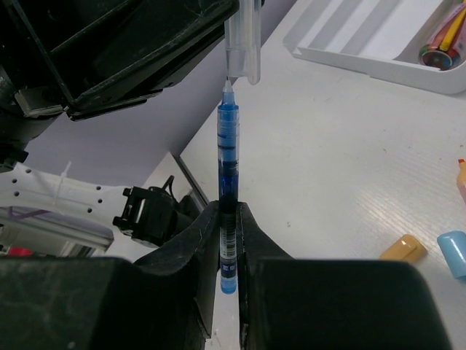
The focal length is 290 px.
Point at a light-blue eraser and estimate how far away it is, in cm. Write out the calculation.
Position in the image: (452, 242)
Edge pixels: (451, 231), (451, 273)
Span in pixels = 273 - 231 = 42 px
Real span ≈ 3.7 cm
Depth = focal length × real span / span in pixels = 290 × 3.7 / 42 = 25.5 cm
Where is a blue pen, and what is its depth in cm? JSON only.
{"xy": [228, 109], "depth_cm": 11.8}
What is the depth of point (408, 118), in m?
0.35
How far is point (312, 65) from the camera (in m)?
0.52
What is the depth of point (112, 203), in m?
0.42
